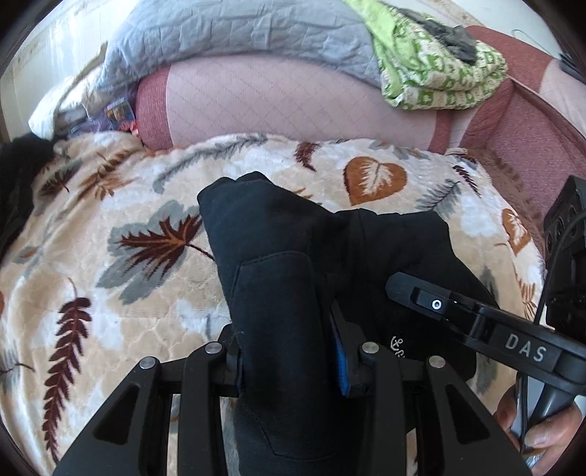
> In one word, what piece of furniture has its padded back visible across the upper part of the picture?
Sofa
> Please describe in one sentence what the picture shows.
A dark garment is suspended from black gripper hardware in front of a pink sofa covered with a leaf-patterned fabric, with other cloths lying along the top.
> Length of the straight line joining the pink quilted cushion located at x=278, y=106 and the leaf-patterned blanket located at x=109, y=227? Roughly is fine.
361 mm
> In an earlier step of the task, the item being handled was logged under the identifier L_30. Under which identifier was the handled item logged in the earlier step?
L_30
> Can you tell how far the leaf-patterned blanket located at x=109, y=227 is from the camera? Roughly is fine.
230 mm
